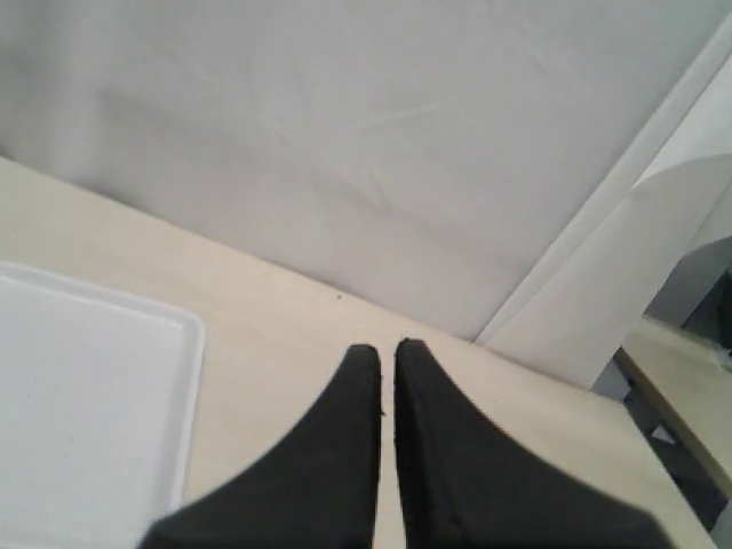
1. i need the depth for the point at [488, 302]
75.2 centimeters, roughly.
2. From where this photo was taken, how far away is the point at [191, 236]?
Roughly 69.4 centimeters.
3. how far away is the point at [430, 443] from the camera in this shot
7.5 centimeters, roughly.
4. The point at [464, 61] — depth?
Maybe 62.5 centimeters.
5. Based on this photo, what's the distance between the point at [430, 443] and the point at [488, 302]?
69.6 centimeters or so.
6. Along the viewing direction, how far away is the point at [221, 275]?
Around 64.8 centimeters.
